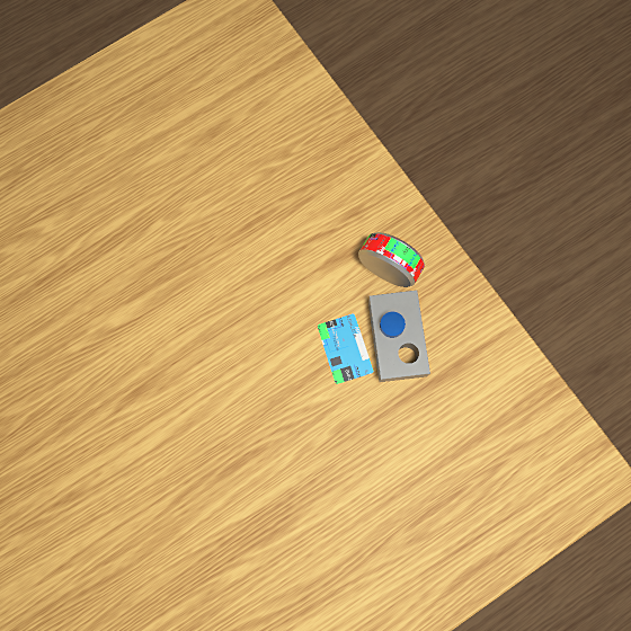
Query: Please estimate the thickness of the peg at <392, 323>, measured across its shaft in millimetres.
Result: About 32mm
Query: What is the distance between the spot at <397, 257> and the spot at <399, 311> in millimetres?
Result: About 76mm
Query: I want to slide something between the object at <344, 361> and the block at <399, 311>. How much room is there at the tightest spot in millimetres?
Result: About 6mm
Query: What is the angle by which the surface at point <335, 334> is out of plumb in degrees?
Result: About 90 deg
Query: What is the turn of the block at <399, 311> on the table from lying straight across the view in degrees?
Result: About 84 deg
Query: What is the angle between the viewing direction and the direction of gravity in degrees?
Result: About 13 deg
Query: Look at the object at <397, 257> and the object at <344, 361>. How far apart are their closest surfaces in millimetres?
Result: About 63mm
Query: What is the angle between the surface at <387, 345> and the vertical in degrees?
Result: About 90 deg
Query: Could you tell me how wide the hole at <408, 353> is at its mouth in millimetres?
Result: About 27mm
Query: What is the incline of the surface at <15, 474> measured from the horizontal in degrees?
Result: About 0 deg
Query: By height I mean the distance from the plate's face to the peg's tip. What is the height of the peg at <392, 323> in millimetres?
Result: About 15mm
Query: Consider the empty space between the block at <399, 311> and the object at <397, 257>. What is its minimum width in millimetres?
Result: About 6mm
